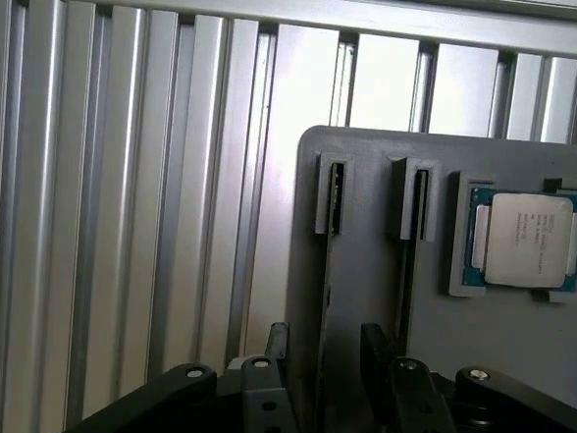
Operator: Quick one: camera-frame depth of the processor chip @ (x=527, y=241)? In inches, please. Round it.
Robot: 7 in.
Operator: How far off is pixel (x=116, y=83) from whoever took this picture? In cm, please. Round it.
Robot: 19 cm.
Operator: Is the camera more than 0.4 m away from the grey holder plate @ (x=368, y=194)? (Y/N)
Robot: N.
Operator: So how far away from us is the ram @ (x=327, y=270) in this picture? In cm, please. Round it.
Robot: 18 cm.
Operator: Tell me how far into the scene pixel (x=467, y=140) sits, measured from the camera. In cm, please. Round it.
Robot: 18 cm.
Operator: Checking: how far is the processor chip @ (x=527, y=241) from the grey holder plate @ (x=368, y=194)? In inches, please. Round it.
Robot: 3 in.
